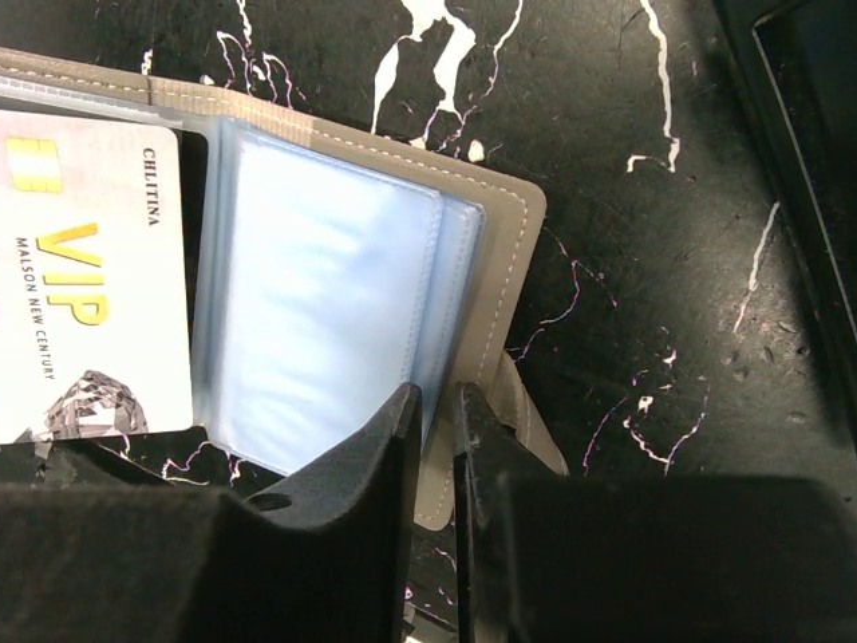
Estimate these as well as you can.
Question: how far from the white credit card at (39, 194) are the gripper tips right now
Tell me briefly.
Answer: My estimate: 10.0cm.

